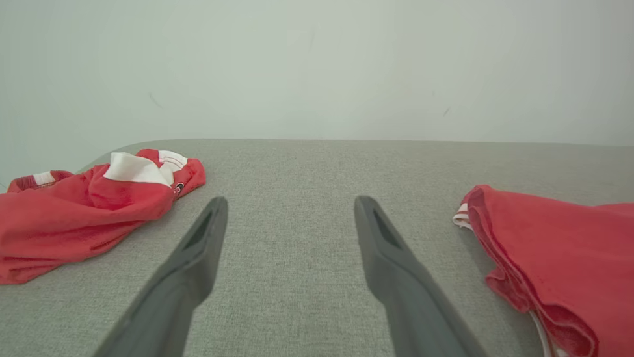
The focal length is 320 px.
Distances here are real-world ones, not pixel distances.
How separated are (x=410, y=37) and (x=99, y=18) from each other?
1.843ft

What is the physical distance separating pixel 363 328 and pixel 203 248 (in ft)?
0.52

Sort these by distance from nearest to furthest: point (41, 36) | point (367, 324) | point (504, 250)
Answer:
point (367, 324) → point (504, 250) → point (41, 36)

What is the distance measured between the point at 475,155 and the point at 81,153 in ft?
2.50

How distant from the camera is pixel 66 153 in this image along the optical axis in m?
0.65

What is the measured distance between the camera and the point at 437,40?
0.59m

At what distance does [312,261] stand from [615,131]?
756 mm

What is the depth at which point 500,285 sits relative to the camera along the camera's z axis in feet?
0.75

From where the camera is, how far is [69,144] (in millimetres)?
638

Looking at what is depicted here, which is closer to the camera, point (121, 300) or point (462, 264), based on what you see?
point (121, 300)

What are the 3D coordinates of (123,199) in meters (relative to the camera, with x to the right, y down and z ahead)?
(-0.168, 0.018, 0.257)

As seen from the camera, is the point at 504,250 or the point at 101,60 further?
the point at 101,60

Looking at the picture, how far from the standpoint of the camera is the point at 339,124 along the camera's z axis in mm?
646

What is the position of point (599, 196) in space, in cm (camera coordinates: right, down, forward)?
(29.6, 1.9, 34.5)

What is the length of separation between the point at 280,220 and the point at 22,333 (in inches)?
8.31

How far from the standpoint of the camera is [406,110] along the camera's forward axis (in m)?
0.64

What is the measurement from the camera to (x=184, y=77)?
1.950 feet

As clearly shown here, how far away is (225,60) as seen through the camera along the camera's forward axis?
58.5 cm

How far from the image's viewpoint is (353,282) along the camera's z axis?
232 millimetres

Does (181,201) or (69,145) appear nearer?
(181,201)

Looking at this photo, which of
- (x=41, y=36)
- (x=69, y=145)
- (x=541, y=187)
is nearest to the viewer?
(x=541, y=187)

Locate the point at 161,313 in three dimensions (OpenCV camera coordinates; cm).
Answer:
(-3.3, 2.9, 6.2)

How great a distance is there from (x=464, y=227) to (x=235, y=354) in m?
0.22
